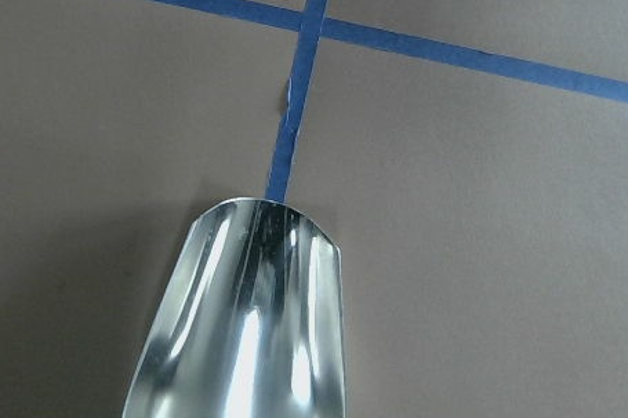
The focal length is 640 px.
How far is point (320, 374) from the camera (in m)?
0.293
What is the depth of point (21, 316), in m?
0.309
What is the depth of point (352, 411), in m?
0.319
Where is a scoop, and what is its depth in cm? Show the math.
Pixel: (240, 367)
Edges: (152, 324), (341, 324)
Size in the image = 341 - 152 = 189 px
Actual size: about 8.9 cm
Depth = focal length * actual size / size in the image = 640 * 8.9 / 189 = 30.1 cm
